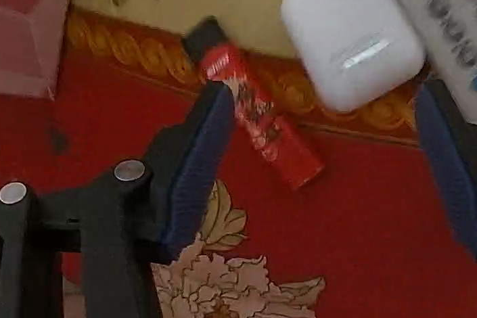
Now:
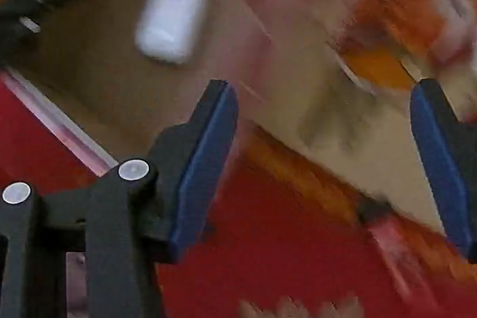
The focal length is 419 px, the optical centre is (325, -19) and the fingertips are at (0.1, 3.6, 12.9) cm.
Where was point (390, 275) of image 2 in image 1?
[244, 132]
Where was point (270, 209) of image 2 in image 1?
[103, 90]
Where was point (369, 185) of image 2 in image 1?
[184, 24]
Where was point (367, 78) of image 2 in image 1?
out of view
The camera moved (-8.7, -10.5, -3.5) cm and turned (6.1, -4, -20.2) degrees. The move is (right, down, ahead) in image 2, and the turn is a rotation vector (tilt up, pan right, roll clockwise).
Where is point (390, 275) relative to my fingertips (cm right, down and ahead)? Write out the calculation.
Same point in image 1: (244, 132)
Lens distortion: too large to triangulate
Depth ≈ 20.2 cm
Right of the camera ≈ 3.9 cm
Down from the camera ≈ 17.5 cm
From the fingertips = (right, down, depth) − fingertips = (3.9, 17.5, 20.2) − (0.1, 3.6, 12.9) = (3.8, 13.9, 7.3) cm
Between the fingers? no
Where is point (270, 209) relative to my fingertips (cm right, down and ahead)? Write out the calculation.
Same point in image 1: (103, 90)
Lens distortion: too large to triangulate
Depth ≈ 23.2 cm
Right of the camera ≈ -3.4 cm
Down from the camera ≈ 14.2 cm
From the fingertips = (right, down, depth) − fingertips = (-3.4, 14.2, 23.2) − (0.1, 3.6, 12.9) = (-3.5, 10.6, 10.3) cm
Between the fingers? no
